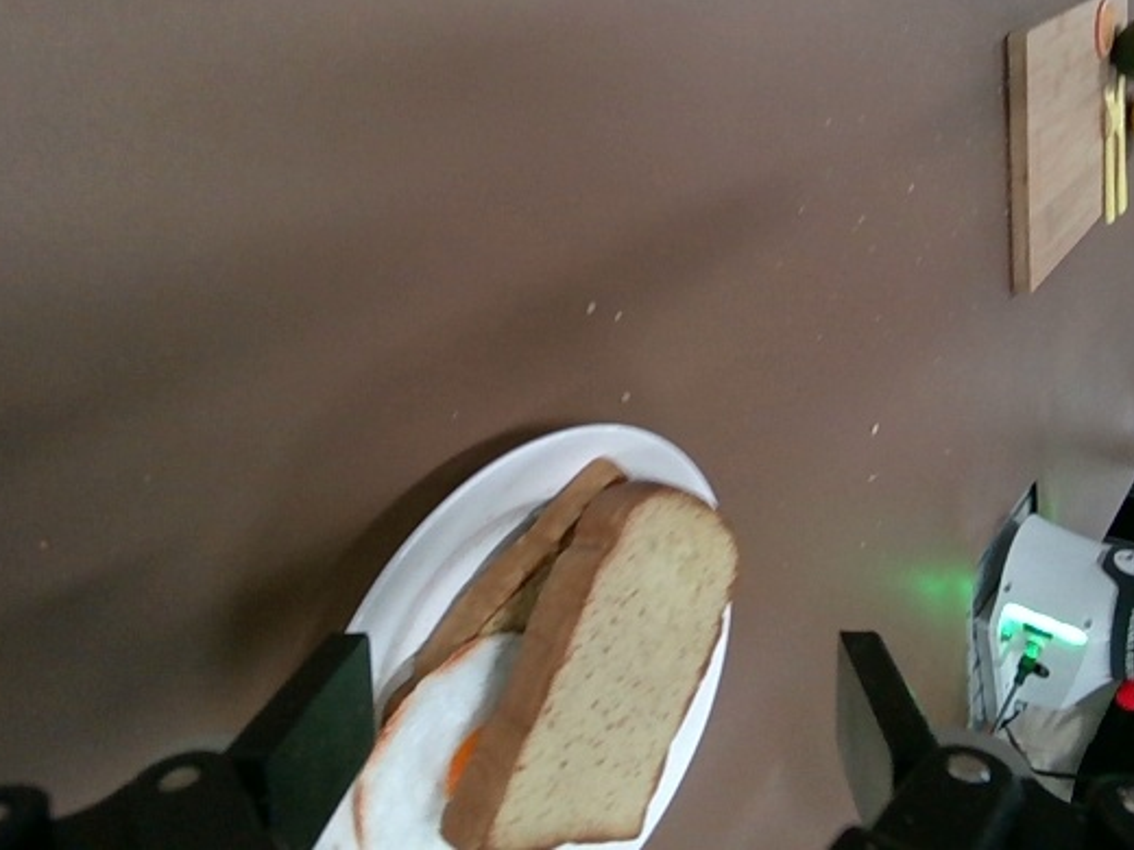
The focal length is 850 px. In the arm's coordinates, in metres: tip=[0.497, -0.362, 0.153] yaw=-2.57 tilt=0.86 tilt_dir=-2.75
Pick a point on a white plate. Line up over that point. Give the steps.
White plate: pixel (426, 572)
Going straight down, the gripper lands at: (249, 467)
Offset right in the picture ≈ 0.048 m
Offset up in the picture ≈ -0.049 m
Picture right, in the arm's axes = (cos(yaw), sin(yaw)) = (cos(-2.57), sin(-2.57)) = (-0.841, -0.541)
Picture up, in the arm's axes = (-sin(yaw), cos(yaw)) = (0.541, -0.841)
Move = offset right · picture right + offset up · picture up = 0.048 · (-0.841, -0.541) + (-0.049) · (0.541, -0.841) = (-0.067, 0.015) m
Target = tip + move = (0.497, -0.362) + (-0.067, 0.015) = (0.430, -0.347) m
Length of the move = √((-0.067)² + 0.015²) = 0.069 m
Lined up to begin with (within 0.02 m)? 0.069 ≥ 0.02, so no
